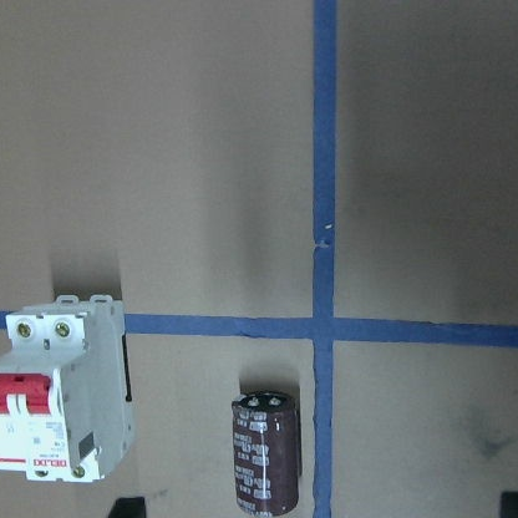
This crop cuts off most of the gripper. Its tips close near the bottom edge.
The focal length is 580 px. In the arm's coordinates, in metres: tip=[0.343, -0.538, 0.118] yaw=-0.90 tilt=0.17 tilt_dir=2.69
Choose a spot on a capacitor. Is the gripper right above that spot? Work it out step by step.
Capacitor: at (265, 423)
Where the gripper would land: (337, 376)
Error right in the picture ≈ -0.030 m
Error up in the picture ≈ -0.016 m
Picture right, in the arm's axes = (cos(yaw), sin(yaw)) = (cos(-0.90), sin(-0.90)) = (0.622, -0.783)
Picture up, in the arm's axes = (-sin(yaw), cos(yaw)) = (0.783, 0.622)
Move = error right * picture right + error up * picture up = -0.030 * (0.622, -0.783) + (-0.016) * (0.783, 0.622) = (-0.031, 0.014) m
Goal = tip + move = (0.343, -0.538) + (-0.031, 0.014) = (0.312, -0.524) m
Distance to move = sqrt((-0.031)^2 + 0.014^2) = 0.034 m
Lined up (within 0.02 m)? 0.034 >= 0.02, so no
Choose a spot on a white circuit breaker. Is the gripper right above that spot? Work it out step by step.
White circuit breaker: at (52, 397)
Where the gripper would land: (337, 376)
Error right in the picture ≈ -0.108 m
Error up in the picture ≈ 0.008 m, ignoring height (the point only appears below the landing spot because of the viewpoint)
Picture right, in the arm's axes = (cos(yaw), sin(yaw)) = (cos(-0.90), sin(-0.90)) = (0.622, -0.783)
Picture up, in the arm's axes = (-sin(yaw), cos(yaw)) = (0.783, 0.622)
Move = error right * picture right + error up * picture up = -0.108 * (0.622, -0.783) + 0.008 * (0.783, 0.622) = (-0.061, 0.090) m
Goal = tip + move = (0.343, -0.538) + (-0.061, 0.090) = (0.282, -0.448) m
Distance to move = sqrt((-0.061)^2 + 0.090^2) = 0.109 m
Lined up (within 0.02 m)? 0.109 >= 0.02, so no
